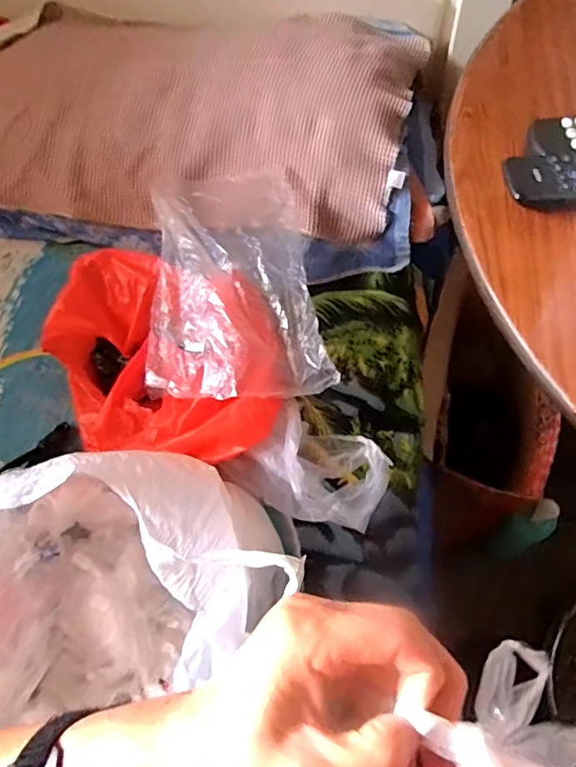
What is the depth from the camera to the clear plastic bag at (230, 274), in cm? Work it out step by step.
Opposite edges: (243, 177), (241, 395)
Actual size across the view ≈ 25.7 cm
Size in the image = √((243 - 241)² + (395 - 177)²) = 218 px
Focal length ≈ 530 px
Depth = focal length · actual size / size in the image = 530 · 25.7 / 218 = 62.5 cm
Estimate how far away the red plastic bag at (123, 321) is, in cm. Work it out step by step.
Opposite edges: (40, 346), (279, 346)
Actual size across the view ≈ 28.6 cm
Size in the image = 279 - 40 = 239 px
Depth = focal length · actual size / size in the image = 530 · 28.6 / 239 = 63.4 cm
